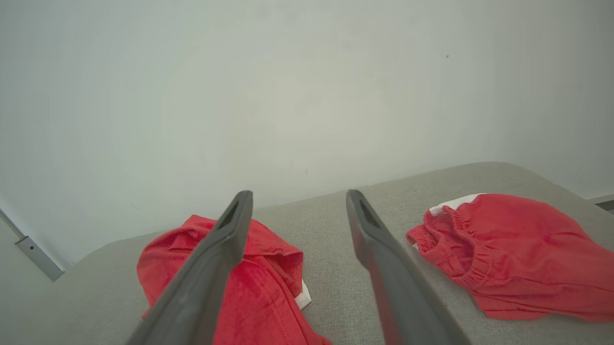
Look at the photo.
the spot at 412,166 depth from viewpoint	0.61 m
the crumpled garment at 268,297 depth estimate	0.23 m
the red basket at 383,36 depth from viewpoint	Not in frame
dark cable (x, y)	Not visible
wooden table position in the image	Not found
